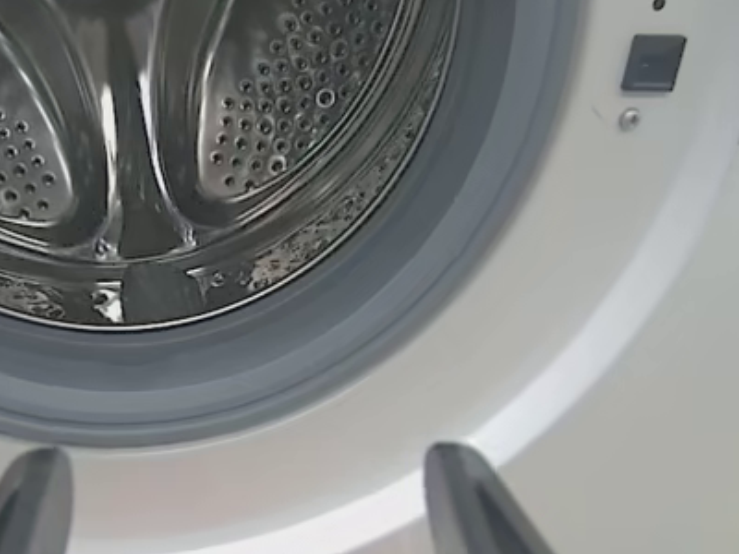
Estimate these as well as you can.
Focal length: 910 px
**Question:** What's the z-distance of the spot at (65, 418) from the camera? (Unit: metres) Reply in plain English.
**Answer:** In camera coordinates, the spot at (65, 418) has a depth of 0.352 meters.

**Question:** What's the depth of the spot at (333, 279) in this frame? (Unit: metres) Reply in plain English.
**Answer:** The picture puts the spot at (333, 279) at a depth of 0.378 meters.

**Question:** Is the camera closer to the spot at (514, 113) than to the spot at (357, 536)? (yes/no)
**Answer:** Yes.

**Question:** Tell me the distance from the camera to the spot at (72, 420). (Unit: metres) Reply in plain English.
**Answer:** The estimated depth of the spot at (72, 420) from the camera is 0.353 meters.

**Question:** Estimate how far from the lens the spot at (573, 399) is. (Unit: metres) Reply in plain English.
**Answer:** Relative to the camera, the spot at (573, 399) sits at a depth of 0.393 meters.

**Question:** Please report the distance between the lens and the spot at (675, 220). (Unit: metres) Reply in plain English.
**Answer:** In camera coordinates, the spot at (675, 220) has a depth of 0.377 meters.

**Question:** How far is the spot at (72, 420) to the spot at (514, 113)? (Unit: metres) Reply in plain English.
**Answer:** The vector from the spot at (72, 420) to the spot at (514, 113) has a length of 0.205 meters.

